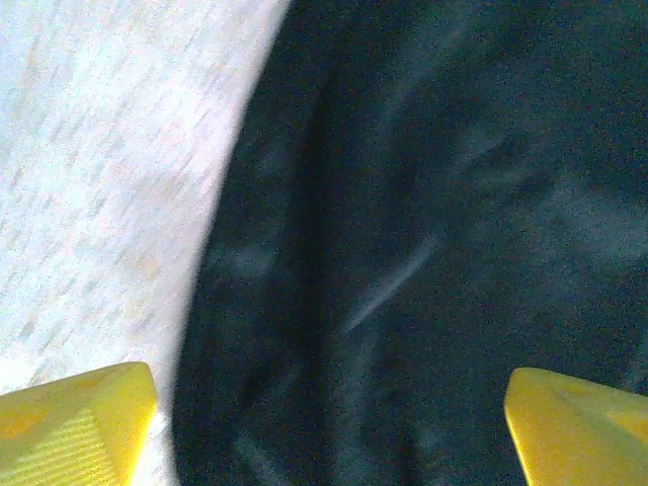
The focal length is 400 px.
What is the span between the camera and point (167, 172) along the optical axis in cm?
16.6

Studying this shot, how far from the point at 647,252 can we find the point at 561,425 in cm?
28.7

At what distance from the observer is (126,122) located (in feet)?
0.520

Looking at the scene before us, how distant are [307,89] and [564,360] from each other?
244mm

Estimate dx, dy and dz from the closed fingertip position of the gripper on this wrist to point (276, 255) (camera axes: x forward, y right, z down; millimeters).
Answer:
(94, -24, -28)

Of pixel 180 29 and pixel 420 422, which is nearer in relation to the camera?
pixel 180 29

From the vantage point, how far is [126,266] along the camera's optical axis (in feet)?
0.540

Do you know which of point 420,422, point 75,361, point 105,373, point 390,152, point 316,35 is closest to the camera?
point 105,373

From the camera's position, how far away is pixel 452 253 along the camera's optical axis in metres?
0.224

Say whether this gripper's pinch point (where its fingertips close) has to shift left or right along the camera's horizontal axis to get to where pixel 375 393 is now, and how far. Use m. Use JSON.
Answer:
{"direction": "right", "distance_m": 0.027}

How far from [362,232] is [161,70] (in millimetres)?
116

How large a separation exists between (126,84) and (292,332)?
0.428 feet

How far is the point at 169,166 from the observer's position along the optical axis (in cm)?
16.6

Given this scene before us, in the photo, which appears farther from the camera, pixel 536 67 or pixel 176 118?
pixel 536 67

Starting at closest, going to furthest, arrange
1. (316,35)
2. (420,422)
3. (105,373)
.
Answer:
(105,373), (316,35), (420,422)

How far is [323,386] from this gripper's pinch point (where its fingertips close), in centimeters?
11.6

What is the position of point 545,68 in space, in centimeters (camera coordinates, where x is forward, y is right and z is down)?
(23.3, 13.2, -10.4)

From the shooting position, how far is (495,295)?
0.239 meters

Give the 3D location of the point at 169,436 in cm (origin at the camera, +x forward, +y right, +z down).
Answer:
(17.8, -7.0, 8.9)

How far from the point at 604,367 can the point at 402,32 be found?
26.3 cm

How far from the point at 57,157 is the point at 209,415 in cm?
12.8

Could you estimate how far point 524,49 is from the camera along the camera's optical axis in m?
0.225

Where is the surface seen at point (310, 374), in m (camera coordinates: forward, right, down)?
(0.198, -0.007, 0.066)

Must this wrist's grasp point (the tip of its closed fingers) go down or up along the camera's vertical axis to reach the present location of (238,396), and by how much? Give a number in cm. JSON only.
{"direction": "down", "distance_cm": 3.9}

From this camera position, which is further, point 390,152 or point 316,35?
point 390,152

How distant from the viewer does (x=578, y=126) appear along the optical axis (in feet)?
0.812

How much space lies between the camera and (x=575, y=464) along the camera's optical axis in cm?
6.8
